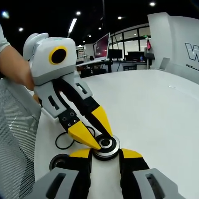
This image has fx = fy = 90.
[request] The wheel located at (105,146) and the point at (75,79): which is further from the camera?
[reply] the point at (75,79)
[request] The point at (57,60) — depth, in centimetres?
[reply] 9.4 cm
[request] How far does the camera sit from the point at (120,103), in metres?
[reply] 0.249 m
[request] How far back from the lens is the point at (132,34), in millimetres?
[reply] 2912 mm
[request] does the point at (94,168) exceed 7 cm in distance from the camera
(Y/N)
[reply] Y
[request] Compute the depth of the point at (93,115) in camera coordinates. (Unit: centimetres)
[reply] 12.6 cm
